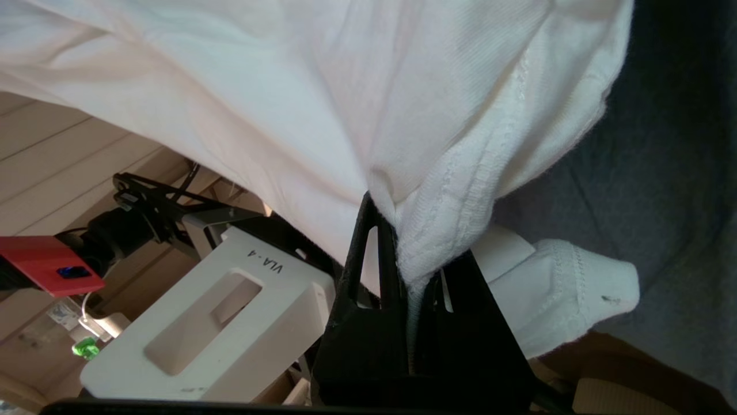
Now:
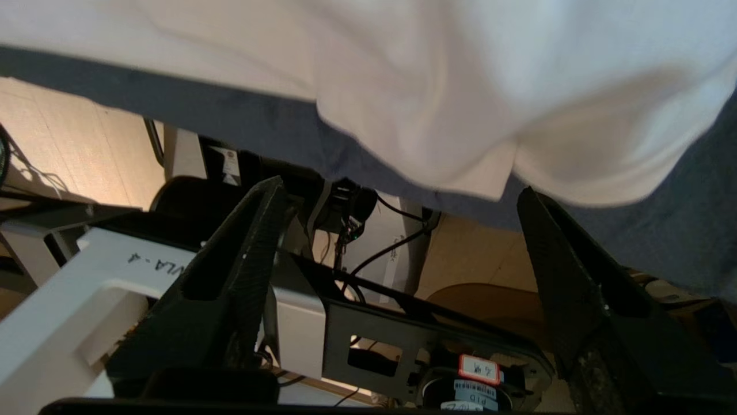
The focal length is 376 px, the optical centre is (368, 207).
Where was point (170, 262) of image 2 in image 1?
[273, 260]
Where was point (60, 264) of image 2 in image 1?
[212, 247]
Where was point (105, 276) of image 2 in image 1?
[232, 264]
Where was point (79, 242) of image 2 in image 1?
[222, 235]
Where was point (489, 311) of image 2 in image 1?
[597, 346]
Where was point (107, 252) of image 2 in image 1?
[236, 246]
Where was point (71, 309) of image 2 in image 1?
[210, 284]
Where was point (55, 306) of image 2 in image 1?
[202, 280]
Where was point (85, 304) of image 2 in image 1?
[218, 282]
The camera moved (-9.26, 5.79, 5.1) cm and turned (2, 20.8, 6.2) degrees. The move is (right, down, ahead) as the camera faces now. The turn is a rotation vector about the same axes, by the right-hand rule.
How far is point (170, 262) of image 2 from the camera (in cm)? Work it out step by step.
Same point in image 1: (273, 260)
Lens distortion: small
Without the rotation = (273, 260) rotated by (-2, -20.8, -6.2) degrees = (113, 305)
Shift in x = 113 - 170 = -57 px
Pixels from centre = 113 - 368 = -255 px
Depth = (focal length × move right - pixels from centre × move ahead) / shift = (376 × (-9.26) - (-255) × 5.1) / (-57) = (-3481.76 - (-1300.5)) / (-57) = -2181.26 / (-57) = 38.3 cm
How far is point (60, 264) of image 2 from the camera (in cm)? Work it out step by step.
Same point in image 1: (212, 247)
Lens distortion: small
Without the rotation = (212, 247) rotated by (-2, -20.8, -6.2) degrees = (20, 303)
Shift in x = 20 - 60 = -40 px
Pixels from centre = 20 - 368 = -348 px
Depth = (focal length × move right - pixels from centre × move ahead) / shift = (376 × (-9.26) - (-348) × 5.1) / (-40) = (-3481.76 - (-1774.8)) / (-40) = -1706.96 / (-40) = 42.7 cm
